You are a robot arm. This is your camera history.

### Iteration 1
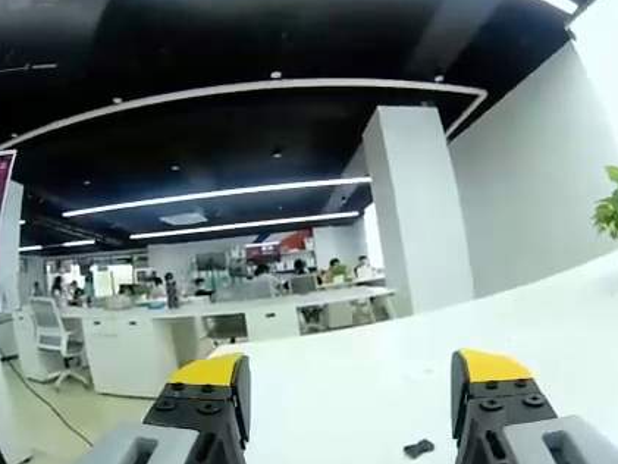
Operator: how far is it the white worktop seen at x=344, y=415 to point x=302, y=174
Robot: 13.3 ft

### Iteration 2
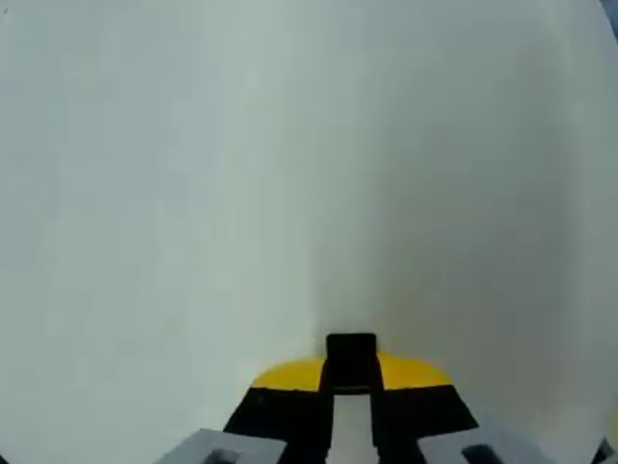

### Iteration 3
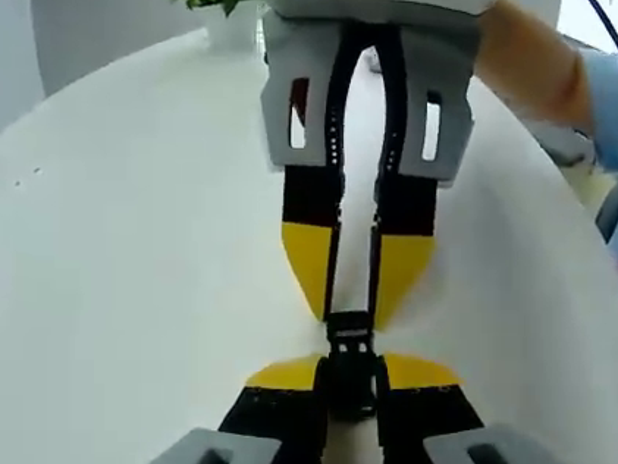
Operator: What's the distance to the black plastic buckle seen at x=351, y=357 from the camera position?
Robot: 0.4 ft
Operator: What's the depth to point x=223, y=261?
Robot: 0.6 ft
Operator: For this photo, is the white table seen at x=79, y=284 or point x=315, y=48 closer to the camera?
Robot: point x=315, y=48
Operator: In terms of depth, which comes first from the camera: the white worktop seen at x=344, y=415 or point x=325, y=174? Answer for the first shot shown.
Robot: the white worktop seen at x=344, y=415
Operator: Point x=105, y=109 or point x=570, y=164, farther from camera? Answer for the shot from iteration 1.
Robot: point x=105, y=109
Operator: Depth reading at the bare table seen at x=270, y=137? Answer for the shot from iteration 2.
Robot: 0.4 ft
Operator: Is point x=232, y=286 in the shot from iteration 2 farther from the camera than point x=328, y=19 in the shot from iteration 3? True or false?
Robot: true
